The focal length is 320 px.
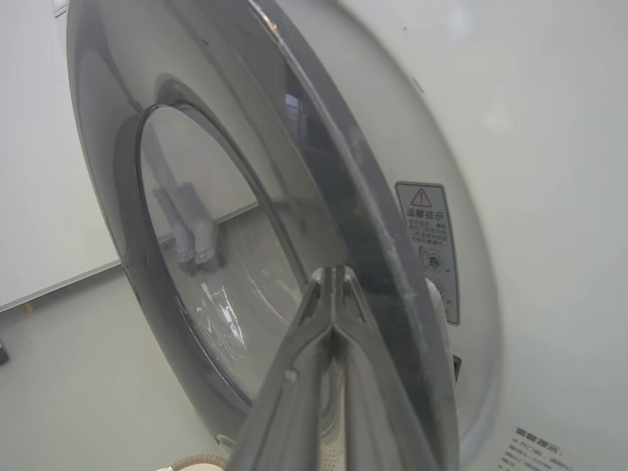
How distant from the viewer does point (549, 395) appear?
14.4cm

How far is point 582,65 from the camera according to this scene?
10.0cm

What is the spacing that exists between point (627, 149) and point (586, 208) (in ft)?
0.075

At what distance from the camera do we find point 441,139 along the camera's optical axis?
0.455 ft

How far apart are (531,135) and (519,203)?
2.7 centimetres

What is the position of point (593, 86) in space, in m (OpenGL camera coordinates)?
(0.093, 0.050, -0.100)

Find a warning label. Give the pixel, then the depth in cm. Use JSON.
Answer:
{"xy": [432, 249], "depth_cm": 17.0}

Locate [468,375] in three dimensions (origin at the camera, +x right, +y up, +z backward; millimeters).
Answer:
(88, -80, -180)

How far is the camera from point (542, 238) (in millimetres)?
124

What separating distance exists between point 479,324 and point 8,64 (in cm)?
106.8

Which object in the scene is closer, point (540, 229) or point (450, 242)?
point (540, 229)

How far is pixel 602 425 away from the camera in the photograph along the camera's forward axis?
0.132 m

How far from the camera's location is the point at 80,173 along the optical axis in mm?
947

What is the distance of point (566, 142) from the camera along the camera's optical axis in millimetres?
109

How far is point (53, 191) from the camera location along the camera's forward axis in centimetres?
91.8

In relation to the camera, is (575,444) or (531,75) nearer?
(531,75)

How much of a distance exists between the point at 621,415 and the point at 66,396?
96.3 cm

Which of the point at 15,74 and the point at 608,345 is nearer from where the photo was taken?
the point at 608,345
